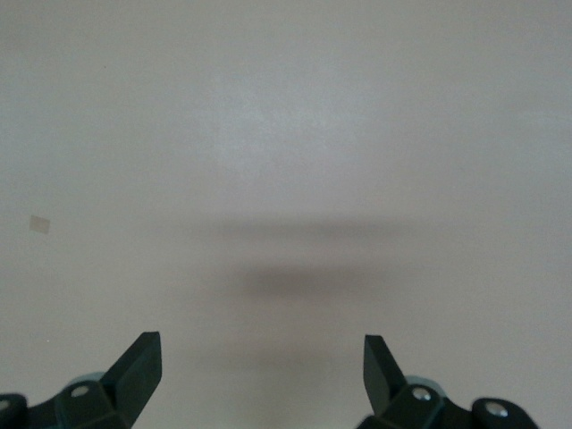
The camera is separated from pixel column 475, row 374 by 0.56 m.
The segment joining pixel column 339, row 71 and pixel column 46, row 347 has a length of 0.64 m.
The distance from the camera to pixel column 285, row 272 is 0.54 m.
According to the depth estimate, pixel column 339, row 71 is 0.50 m from the camera.
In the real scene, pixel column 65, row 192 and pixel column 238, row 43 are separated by 0.34 m, point to point.
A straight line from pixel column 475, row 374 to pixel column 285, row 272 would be 0.36 m long.
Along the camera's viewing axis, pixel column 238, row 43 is 0.50 m out.
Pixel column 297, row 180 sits 0.52 m from the camera.
